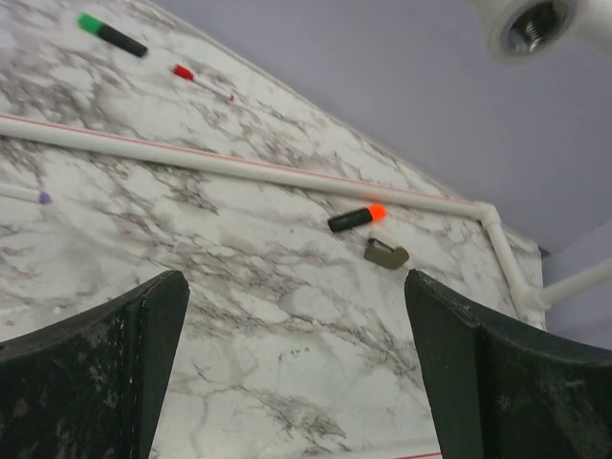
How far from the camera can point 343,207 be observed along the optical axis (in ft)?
1.95

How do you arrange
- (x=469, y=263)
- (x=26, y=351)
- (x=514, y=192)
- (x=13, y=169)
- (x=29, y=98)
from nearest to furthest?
(x=26, y=351)
(x=13, y=169)
(x=29, y=98)
(x=469, y=263)
(x=514, y=192)

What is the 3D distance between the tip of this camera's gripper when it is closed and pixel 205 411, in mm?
287

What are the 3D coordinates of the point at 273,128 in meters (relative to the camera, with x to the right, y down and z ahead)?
(-0.061, -0.175, 0.632)

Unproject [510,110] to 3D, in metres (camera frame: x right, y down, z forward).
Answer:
(0.328, -0.198, 0.605)

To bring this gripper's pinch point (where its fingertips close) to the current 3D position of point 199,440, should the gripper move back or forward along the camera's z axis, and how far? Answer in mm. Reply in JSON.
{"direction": "forward", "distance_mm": 203}

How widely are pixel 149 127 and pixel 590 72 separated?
635 mm

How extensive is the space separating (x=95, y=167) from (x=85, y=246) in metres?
0.11

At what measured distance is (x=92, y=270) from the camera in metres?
0.40

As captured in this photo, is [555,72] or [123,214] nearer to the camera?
[123,214]

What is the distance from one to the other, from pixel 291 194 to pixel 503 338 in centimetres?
49.9

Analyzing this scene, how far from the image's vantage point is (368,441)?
0.41m

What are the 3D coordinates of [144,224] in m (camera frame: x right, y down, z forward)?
(-0.198, -0.010, 0.449)

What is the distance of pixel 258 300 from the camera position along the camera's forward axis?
0.45 meters

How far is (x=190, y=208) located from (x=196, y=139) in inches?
5.02

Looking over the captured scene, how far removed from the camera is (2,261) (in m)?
0.37

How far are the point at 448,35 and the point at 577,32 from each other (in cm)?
47.0

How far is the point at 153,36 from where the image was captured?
64.0 cm

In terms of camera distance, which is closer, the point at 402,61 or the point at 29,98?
the point at 29,98

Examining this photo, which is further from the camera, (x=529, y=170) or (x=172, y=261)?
(x=529, y=170)

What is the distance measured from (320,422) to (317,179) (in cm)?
34.0

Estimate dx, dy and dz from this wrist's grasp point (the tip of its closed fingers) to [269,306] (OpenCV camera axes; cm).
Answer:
(-4.3, 7.1, 30.6)

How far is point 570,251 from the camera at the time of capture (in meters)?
0.73

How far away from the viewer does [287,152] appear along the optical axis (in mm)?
615

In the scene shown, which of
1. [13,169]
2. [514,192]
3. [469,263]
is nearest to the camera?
[13,169]

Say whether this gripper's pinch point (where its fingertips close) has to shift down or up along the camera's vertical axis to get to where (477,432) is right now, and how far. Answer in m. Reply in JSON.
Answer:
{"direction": "down", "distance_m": 0.027}

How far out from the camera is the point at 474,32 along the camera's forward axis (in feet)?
1.79
